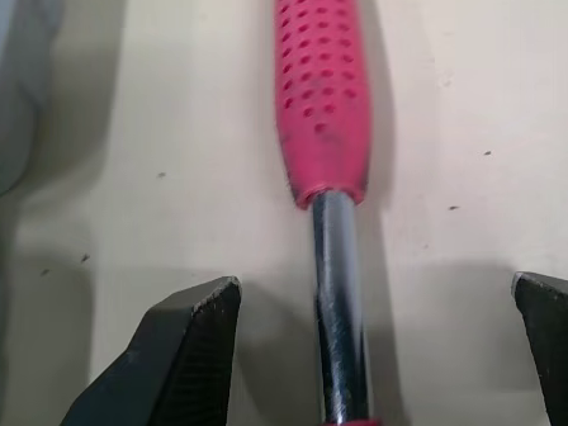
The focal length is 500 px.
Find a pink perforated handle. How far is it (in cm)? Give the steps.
Position in the image: (323, 91)
Edge pixels: (277, 78), (365, 72)
Apparent size = √((365 - 277)² + (78 - 72)²) = 88 px
True size ≈ 2.0 cm
Depth = focal length · true size / apparent size = 500 · 2.0 / 88 = 11.4 cm
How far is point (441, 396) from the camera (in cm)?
9.9
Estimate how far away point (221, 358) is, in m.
0.09
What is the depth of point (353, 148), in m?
0.10
